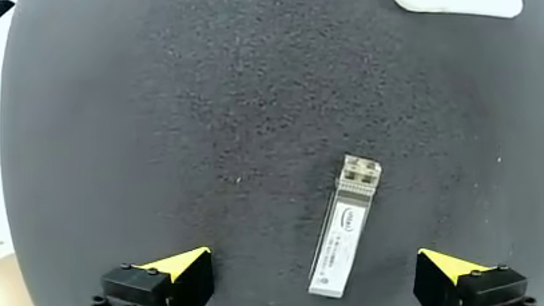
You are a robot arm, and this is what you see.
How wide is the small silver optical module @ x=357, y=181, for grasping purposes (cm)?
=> Maybe 1.4cm.
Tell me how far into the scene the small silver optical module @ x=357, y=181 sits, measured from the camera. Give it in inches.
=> Approximately 3.9in.
